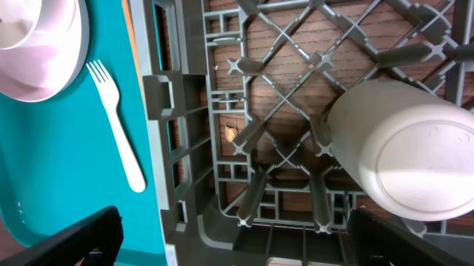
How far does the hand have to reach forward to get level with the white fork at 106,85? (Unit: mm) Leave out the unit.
196
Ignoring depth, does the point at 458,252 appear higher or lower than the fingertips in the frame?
lower
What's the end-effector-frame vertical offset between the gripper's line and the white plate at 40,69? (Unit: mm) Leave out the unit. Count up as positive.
20
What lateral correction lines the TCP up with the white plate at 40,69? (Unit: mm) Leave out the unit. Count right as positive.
-242
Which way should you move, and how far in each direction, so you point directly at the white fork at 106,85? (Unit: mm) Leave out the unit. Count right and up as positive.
-148, 7
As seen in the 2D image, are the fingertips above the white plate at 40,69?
no
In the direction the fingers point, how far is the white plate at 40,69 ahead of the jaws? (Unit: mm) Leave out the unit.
226
